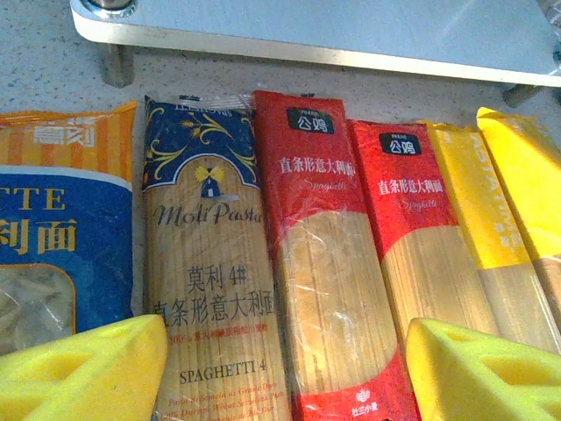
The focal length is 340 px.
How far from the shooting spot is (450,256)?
26.7cm

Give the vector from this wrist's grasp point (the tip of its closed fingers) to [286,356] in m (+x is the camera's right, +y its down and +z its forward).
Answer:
(0.002, 0.055, 0.115)

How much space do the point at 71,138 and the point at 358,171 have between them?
20.1 centimetres

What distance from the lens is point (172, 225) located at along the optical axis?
202 millimetres

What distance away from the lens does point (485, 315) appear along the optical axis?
0.260m

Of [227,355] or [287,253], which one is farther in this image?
[287,253]

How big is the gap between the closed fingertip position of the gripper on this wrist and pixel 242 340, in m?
0.105

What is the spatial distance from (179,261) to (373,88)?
0.268 m

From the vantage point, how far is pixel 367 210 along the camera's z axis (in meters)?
0.268

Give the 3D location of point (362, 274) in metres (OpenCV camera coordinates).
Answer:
(0.056, 0.044, 0.233)

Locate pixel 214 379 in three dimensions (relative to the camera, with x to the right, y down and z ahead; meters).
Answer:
(-0.035, 0.089, 0.178)

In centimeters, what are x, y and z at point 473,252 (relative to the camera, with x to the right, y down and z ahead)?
(16.1, 3.5, 28.1)

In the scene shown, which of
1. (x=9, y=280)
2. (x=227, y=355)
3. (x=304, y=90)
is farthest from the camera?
(x=304, y=90)

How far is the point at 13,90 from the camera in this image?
8.72 inches

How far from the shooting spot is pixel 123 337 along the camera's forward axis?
0.076m

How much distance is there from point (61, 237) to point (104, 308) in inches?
1.55

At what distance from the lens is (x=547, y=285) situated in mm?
299

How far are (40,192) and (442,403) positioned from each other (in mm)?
178

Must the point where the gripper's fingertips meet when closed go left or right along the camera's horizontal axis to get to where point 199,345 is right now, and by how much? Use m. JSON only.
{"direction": "left", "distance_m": 0.045}

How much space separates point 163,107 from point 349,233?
0.152 metres

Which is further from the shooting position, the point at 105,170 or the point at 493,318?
the point at 493,318

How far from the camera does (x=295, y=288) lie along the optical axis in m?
0.218

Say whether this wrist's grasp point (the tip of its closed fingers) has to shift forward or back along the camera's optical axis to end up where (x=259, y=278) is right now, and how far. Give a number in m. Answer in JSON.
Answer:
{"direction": "forward", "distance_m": 0.113}

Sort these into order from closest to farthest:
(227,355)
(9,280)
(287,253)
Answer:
(9,280), (227,355), (287,253)

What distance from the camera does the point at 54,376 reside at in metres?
0.071

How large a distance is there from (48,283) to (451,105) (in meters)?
0.411

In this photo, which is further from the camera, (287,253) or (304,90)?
(304,90)
